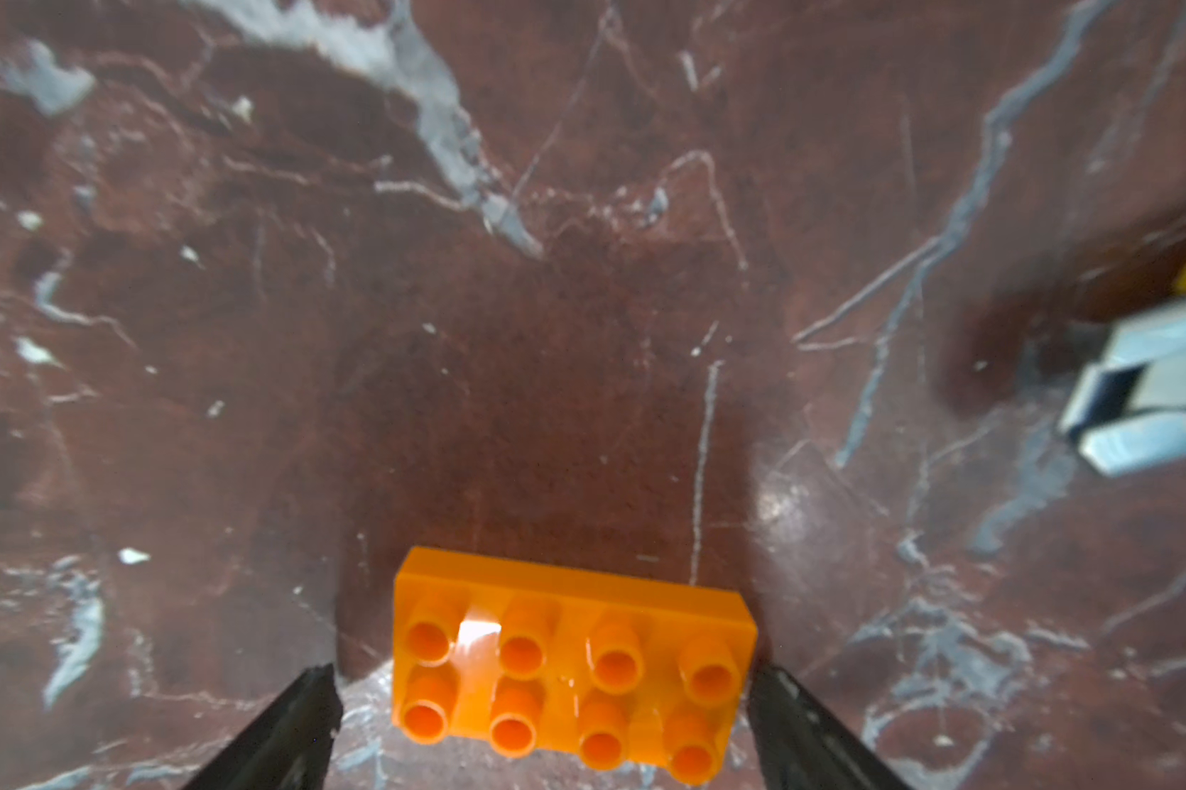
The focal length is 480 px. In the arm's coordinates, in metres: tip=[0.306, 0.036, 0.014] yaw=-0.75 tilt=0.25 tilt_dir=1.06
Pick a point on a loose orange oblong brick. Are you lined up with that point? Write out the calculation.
Loose orange oblong brick: at (572, 656)
Going straight down, the gripper lands at: (543, 691)
Error right in the picture ≈ 0.005 m
Error up in the picture ≈ 0.012 m
Picture right, in the arm's axes = (cos(yaw), sin(yaw)) = (cos(-0.75), sin(-0.75)) = (0.732, -0.682)
Picture up, in the arm's axes = (-sin(yaw), cos(yaw)) = (0.682, 0.732)
Move = error right × picture right + error up × picture up = 0.005 × (0.732, -0.682) + 0.012 × (0.682, 0.732) = (0.012, 0.005) m
New position = tip + move = (0.306, 0.036) + (0.012, 0.005) = (0.318, 0.041) m
Length of the move = √(0.012² + 0.005²) = 0.013 m
Lined up (within 0.02 m)? 0.013 < 0.02, so yes
